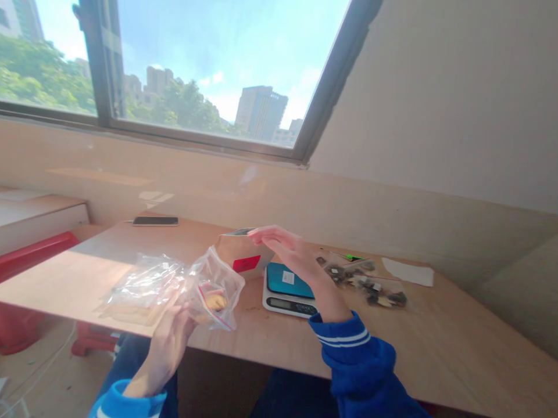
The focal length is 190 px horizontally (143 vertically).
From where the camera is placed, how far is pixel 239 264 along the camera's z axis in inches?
16.55

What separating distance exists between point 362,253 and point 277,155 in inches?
23.40

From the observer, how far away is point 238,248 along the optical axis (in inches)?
14.78

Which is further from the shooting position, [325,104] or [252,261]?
[325,104]

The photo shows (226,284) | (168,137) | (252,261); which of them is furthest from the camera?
(168,137)

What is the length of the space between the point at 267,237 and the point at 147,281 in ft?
1.112

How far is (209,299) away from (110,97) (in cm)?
86.8

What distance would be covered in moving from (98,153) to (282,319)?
1.821 metres

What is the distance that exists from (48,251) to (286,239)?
869 millimetres

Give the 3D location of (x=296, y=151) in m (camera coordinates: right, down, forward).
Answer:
(0.055, -0.257, 0.654)

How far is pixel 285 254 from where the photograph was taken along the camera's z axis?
0.880 feet

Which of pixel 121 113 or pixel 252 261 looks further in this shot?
pixel 121 113

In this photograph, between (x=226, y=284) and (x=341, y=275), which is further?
(x=341, y=275)

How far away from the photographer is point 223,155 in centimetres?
62.0

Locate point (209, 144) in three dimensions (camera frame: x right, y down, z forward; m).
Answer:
(-0.239, -0.297, 0.607)

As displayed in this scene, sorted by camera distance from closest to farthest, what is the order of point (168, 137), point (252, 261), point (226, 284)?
point (226, 284) → point (252, 261) → point (168, 137)

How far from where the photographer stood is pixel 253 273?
1.715 ft

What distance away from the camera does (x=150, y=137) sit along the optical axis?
1.888 ft

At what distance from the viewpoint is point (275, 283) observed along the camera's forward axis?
1.589 feet

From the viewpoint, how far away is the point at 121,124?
1.823ft

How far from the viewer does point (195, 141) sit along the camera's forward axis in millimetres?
592

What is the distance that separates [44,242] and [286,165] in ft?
3.168

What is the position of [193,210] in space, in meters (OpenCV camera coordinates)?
(-0.421, 0.012, 0.853)
